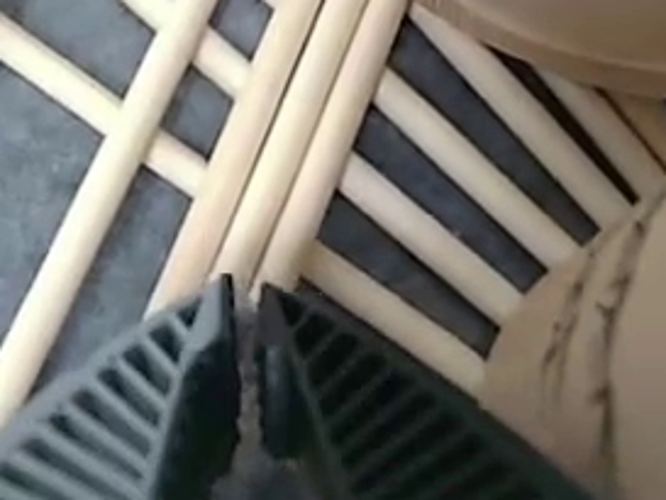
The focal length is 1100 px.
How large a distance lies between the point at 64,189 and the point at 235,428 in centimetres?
4.3

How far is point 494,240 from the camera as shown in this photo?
159 millimetres

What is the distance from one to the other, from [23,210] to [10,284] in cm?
1.0

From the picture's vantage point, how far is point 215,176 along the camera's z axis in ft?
0.495

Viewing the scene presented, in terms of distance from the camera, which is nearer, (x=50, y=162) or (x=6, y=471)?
(x=6, y=471)

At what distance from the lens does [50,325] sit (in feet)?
0.480

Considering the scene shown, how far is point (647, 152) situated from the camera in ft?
0.528

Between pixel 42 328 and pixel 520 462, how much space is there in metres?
0.075

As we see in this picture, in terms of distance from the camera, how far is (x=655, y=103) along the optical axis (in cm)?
16.2

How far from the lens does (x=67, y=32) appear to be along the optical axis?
0.155 meters

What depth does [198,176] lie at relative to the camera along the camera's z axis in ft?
0.494

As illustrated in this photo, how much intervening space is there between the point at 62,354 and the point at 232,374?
0.033m

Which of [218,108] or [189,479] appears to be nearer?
[189,479]

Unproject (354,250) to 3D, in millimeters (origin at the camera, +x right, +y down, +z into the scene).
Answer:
(3, 0, 156)

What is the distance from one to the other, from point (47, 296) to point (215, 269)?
22 mm

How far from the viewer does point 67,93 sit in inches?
5.92

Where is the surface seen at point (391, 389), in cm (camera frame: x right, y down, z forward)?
(0.6, 1.3, 10.9)

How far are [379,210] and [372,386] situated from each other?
5.0 cm

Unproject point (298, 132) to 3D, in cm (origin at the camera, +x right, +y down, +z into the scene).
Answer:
(-0.5, -1.6, 15.2)

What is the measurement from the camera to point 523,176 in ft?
0.526
